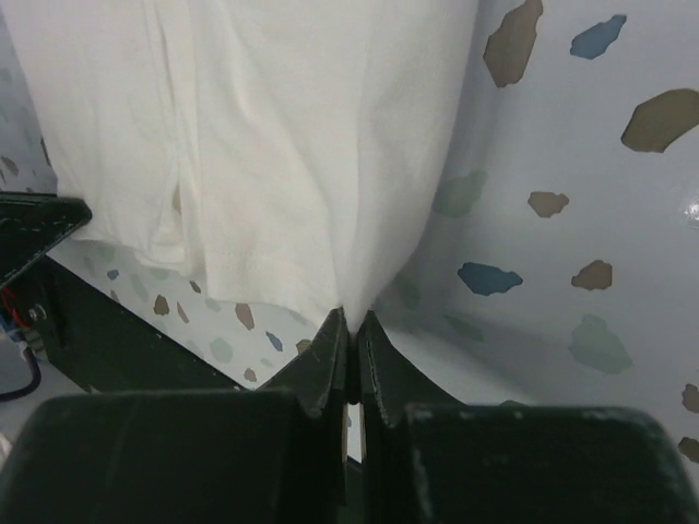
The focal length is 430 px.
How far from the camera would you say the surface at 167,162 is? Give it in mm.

188 millimetres.

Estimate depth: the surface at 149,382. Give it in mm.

Depth: 298 millimetres.

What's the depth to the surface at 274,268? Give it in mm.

It's 175 millimetres away.

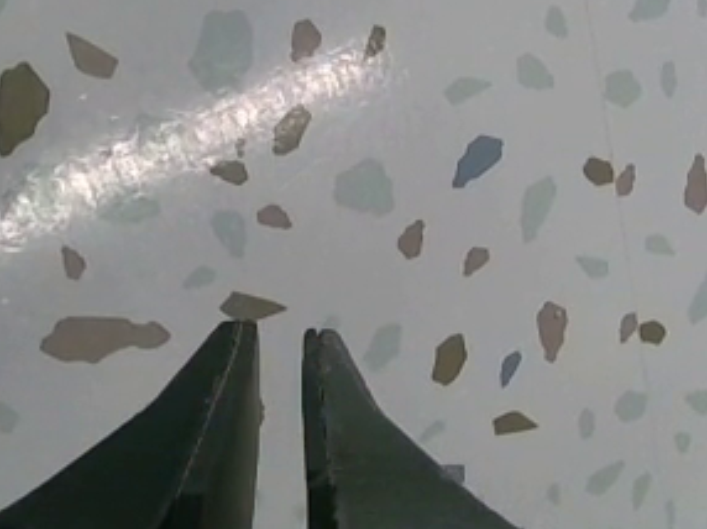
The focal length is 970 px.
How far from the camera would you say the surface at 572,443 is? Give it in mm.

330 millimetres.

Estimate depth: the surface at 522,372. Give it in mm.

Depth: 309 millimetres.

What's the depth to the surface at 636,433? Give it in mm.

It's 345 millimetres away.

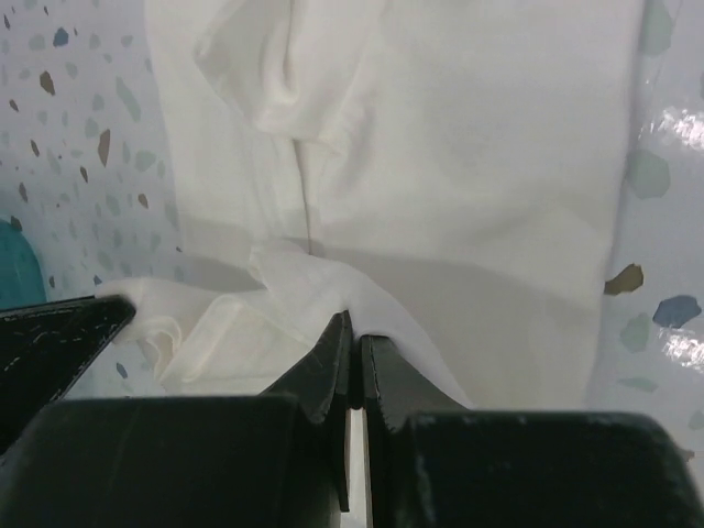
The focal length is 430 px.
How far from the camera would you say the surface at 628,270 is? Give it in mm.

168 millimetres.

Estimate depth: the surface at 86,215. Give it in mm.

Depth: 334 millimetres.

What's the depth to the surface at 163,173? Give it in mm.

It's 280 millimetres away.

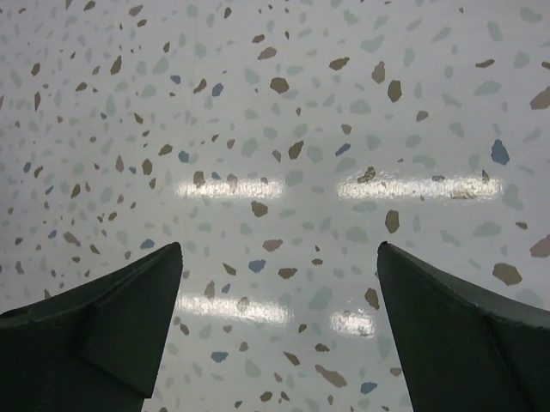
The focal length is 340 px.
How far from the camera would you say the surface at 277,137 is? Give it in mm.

339 millimetres.

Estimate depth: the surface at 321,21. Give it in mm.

Depth: 332 millimetres.

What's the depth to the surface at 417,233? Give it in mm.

It's 293 millimetres away.

